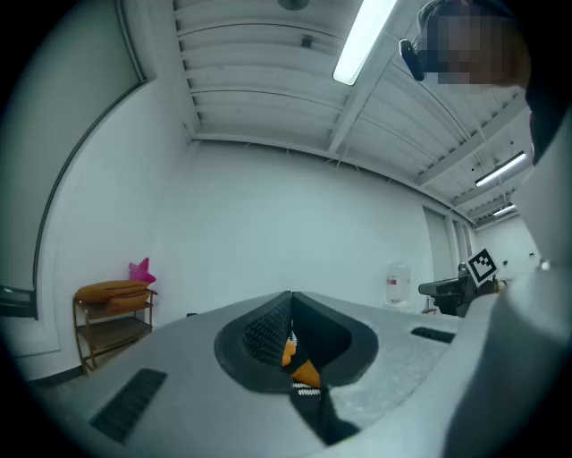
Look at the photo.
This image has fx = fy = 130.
Comparing how far point (377,182) and point (294,268) are from the camera, the farther is point (377,182).
A straight line from point (326,251) to point (377,182) would be 1.48 m long.
Of point (197,158) and point (230,106), the one nearer the lens is point (230,106).
In camera coordinates, point (326,251) has a depth of 1.39 m.
distance from point (294,268) to point (230,106) is roughly 2.00 m
Measured from the camera, point (387,135) is 1.33 m away.
Looking through the camera, point (239,220) is about 1.34 m away.
